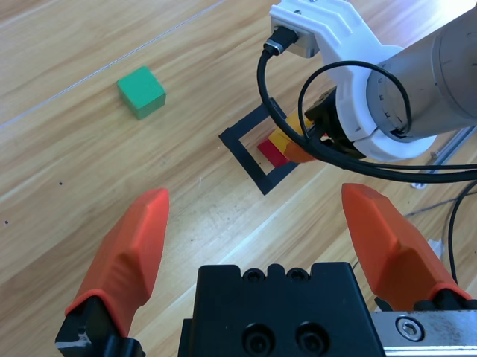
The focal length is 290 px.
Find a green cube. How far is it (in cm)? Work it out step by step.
Pixel: (142, 91)
Edges: (130, 74), (153, 110)
Apparent size = sqrt((153 - 130)^2 + (110 - 74)^2) = 43 px
Actual size: about 4.8 cm
Depth = focal length * actual size / apparent size = 290 * 4.8 / 43 = 32.4 cm
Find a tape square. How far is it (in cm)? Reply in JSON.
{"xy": [240, 146], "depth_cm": 40.4}
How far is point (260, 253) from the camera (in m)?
0.394
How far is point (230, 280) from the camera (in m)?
0.076
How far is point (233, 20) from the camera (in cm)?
42.4
